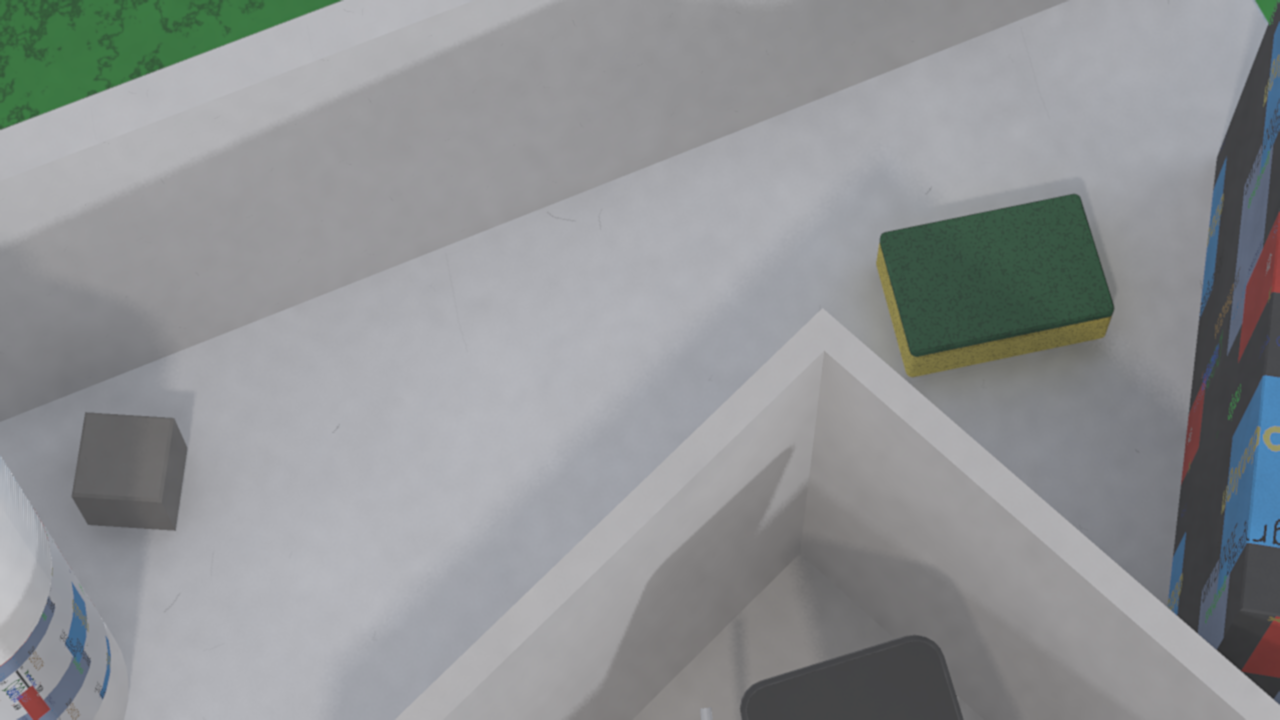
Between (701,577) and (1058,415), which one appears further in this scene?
(1058,415)

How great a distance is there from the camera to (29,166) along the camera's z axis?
41.06 inches

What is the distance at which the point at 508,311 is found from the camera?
1231mm

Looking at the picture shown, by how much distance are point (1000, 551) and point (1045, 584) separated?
21 mm

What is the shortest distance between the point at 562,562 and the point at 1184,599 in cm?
29.5

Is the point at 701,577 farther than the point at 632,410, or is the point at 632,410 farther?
the point at 632,410

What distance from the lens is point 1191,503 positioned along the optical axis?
1147 mm

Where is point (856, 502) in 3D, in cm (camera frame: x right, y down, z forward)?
(8.3, 5.4, 107.7)

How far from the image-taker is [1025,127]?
4.141 feet

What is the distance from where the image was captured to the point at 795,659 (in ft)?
3.821

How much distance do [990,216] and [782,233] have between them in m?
0.093

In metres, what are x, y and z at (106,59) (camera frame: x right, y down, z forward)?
(-0.404, -0.228, 2.138)

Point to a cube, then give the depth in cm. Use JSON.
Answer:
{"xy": [130, 471], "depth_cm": 116.4}

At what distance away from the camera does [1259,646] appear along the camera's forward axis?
0.996 metres

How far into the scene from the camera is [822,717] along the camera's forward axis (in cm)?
97.7

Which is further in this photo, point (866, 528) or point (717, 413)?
point (866, 528)

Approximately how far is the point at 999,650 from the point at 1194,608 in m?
0.079

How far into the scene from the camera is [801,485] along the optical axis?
1.099m
